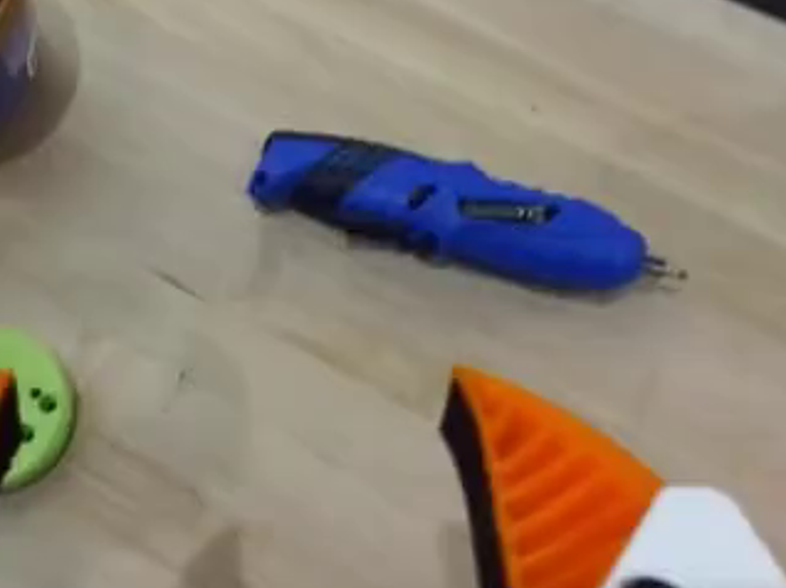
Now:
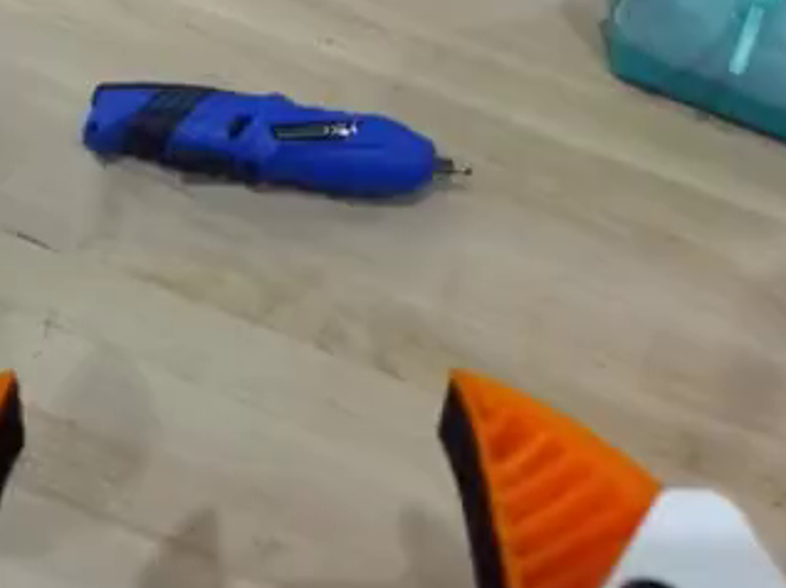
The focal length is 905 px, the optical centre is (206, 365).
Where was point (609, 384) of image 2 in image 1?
out of view
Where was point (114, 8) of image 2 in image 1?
[301, 49]
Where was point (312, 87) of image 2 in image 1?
[507, 157]
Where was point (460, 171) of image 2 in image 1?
[673, 274]
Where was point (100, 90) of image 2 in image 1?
[274, 137]
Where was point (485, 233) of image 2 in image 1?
[690, 346]
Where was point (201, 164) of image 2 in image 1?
[370, 227]
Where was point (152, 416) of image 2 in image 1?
[280, 497]
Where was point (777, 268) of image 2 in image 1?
out of view
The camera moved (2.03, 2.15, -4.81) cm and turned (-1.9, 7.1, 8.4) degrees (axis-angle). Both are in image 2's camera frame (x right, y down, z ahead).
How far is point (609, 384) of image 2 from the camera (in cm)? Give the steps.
Same point in image 1: out of view, so can't triangulate
Depth: about 54.3 cm
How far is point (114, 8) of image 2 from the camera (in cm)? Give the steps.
Same point in image 1: (301, 49)
Lens distortion: small
Corrected for the turn = (301, 49) rotated by (1.9, -7.1, -8.4) degrees = (140, 13)
Shift in x = 140 - 114 = 26 px
Pixels from centre = 140 - 206 = -66 px
Depth = (focal length * move right - pixels from centre * move ahead) / shift = (905 * 2.03 - (-66) * (-4.81)) / 26 = (1837.15 - 317.46) / 26 = 1519.69 / 26 = 58.4 cm
